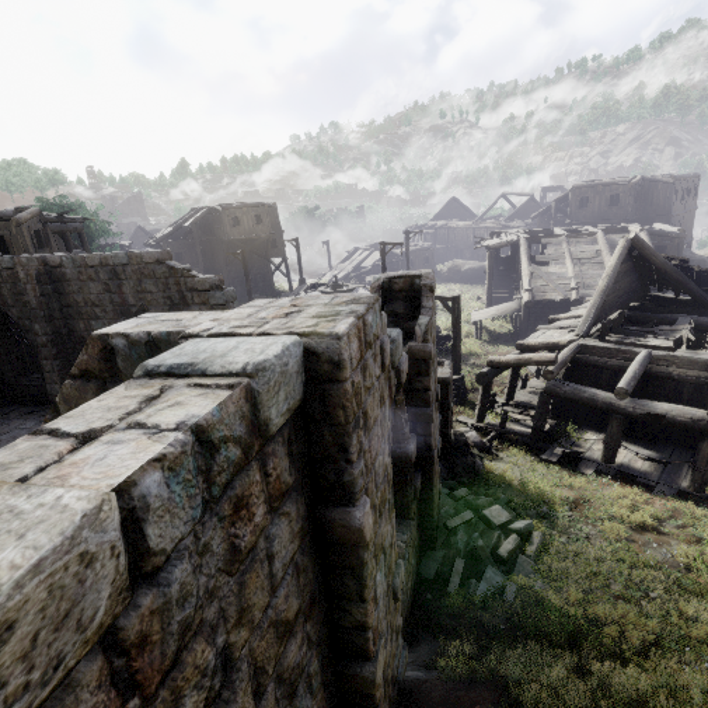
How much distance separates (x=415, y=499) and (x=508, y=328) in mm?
22161

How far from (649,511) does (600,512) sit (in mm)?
1302

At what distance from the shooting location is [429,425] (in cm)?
892

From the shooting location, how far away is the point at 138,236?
225 ft

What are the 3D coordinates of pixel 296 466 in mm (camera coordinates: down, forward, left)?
(777, 3075, 396)

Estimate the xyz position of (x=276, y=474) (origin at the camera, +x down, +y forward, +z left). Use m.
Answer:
(0.76, 2.78, 0.48)

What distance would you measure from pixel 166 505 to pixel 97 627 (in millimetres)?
481

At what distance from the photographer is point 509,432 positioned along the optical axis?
1629 cm

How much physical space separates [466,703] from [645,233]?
30.9 m

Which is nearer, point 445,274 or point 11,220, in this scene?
point 11,220

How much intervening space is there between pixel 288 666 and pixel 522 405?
17.1 m

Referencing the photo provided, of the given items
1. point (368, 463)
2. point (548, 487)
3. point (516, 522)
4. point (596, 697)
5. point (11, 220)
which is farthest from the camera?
point (11, 220)

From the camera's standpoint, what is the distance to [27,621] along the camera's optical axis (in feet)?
3.83

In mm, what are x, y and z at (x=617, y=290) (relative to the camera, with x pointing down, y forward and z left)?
(-2611, 18776, -11021)

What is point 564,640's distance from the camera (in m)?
7.47

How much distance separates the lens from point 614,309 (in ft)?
62.0

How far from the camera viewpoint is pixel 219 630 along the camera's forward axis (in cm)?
217

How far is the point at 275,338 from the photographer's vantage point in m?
2.93

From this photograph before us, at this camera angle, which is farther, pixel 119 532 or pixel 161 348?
pixel 161 348

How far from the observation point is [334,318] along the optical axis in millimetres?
3339

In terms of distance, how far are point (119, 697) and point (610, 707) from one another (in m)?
4.79

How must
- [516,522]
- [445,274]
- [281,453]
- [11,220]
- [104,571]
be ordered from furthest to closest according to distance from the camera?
[445,274]
[11,220]
[516,522]
[281,453]
[104,571]

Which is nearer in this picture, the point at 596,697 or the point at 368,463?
the point at 368,463
